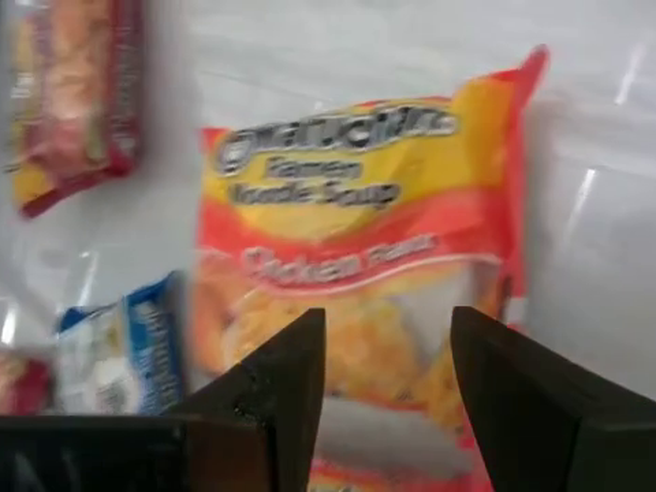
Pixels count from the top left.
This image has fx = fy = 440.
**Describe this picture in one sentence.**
A dark two-fingered gripper is over a packet of Maruchan chicken flavor ramen on a pale, shiny surface, with other small packets to the left.

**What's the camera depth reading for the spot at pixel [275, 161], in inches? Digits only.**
6.8

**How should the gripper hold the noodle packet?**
Gently, to avoid crushing the noodles.

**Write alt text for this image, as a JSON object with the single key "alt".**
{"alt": "Blurry view past two dark gripper fingers of a ramen noodle packet and other packaged items on a pale surface"}

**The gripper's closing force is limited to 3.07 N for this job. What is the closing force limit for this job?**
3.07 N

